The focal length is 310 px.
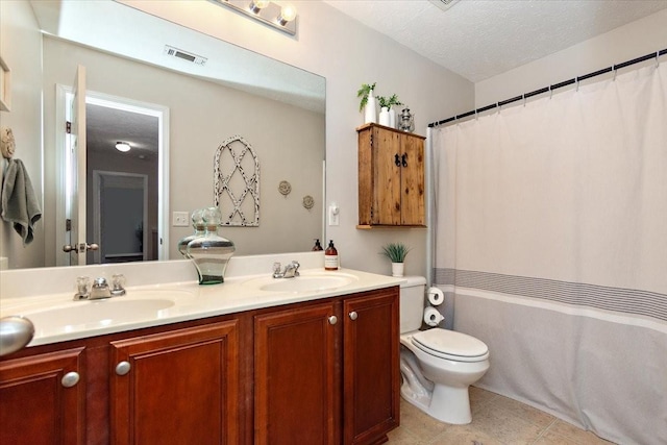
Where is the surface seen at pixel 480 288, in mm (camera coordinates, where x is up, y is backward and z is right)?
(-467, -2180, 1050)

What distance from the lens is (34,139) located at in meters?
1.17

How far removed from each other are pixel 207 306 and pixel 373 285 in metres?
0.72

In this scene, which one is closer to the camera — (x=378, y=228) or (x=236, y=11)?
(x=236, y=11)

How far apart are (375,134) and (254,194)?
878 millimetres

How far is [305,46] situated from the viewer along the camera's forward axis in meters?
1.84

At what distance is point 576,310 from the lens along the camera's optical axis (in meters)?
1.76

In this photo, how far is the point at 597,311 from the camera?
1.68 meters

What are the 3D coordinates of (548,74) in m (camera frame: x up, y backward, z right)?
(1.18, -2.43, 1.71)

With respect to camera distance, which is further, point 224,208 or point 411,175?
point 411,175

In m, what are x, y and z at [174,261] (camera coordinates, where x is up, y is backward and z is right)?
(-0.18, -1.39, -0.72)

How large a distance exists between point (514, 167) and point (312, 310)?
167 cm

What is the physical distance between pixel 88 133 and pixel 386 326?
5.02 feet

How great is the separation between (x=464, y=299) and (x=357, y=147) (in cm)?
136

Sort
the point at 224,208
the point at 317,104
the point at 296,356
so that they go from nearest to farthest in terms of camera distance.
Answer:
1. the point at 296,356
2. the point at 224,208
3. the point at 317,104

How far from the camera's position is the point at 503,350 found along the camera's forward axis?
6.73 ft

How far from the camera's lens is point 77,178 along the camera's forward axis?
1.21 meters

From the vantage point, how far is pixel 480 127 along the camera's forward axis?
7.18ft

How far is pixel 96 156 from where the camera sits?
1.26m

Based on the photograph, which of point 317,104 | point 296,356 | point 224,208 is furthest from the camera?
point 317,104

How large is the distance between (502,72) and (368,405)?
2862mm

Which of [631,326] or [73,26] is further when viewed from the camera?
[631,326]

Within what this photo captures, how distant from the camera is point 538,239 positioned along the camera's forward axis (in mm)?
1912
